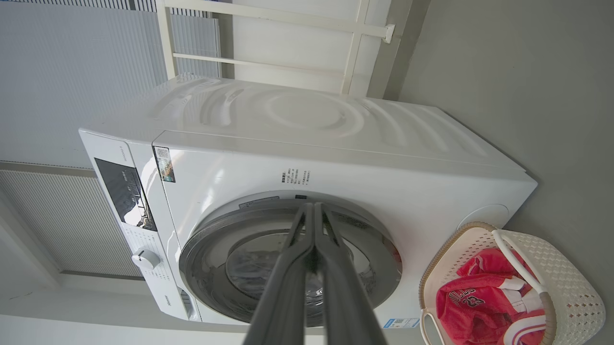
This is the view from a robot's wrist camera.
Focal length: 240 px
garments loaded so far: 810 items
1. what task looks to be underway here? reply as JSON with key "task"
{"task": "doing laundry"}
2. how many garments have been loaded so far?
810 items
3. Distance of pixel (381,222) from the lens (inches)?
about 18 inches
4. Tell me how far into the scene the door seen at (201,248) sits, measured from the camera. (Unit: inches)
about 18 inches
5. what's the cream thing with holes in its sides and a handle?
a laundry basket
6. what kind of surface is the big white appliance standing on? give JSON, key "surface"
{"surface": "plain grey floor"}
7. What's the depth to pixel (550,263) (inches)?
about 14 inches
